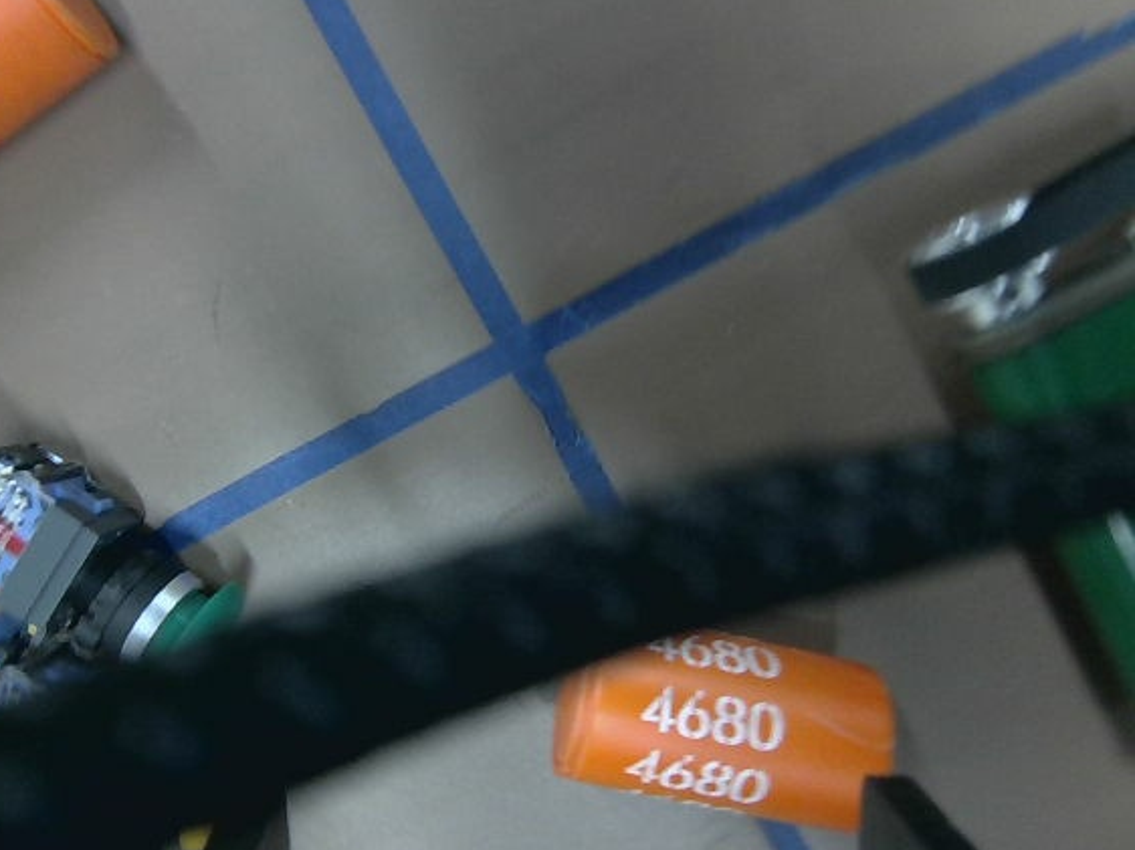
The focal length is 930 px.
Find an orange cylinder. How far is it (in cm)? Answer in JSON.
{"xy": [715, 719], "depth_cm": 23.2}
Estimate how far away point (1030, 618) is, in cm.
26.3
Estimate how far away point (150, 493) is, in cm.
26.4
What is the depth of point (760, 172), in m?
0.250
